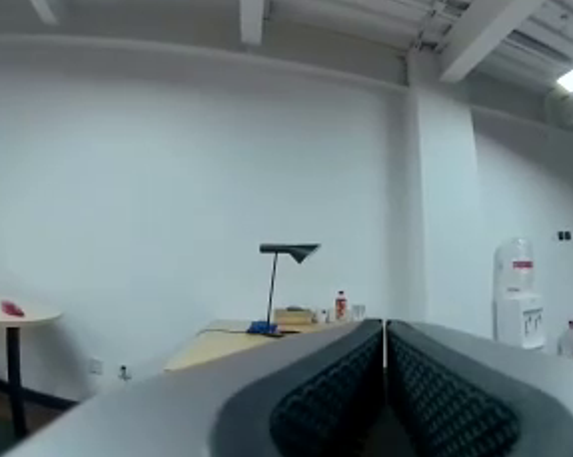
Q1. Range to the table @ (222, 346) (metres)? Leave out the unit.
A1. 1.38

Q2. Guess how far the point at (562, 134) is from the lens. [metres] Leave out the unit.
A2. 2.41

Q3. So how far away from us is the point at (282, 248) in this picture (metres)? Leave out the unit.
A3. 1.64

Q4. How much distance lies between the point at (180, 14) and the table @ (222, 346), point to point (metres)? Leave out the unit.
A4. 2.45

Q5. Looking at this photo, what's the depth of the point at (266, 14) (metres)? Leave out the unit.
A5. 2.16

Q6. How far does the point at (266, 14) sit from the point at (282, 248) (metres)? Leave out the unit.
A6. 1.94

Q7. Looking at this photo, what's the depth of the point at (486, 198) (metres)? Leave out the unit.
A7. 2.28

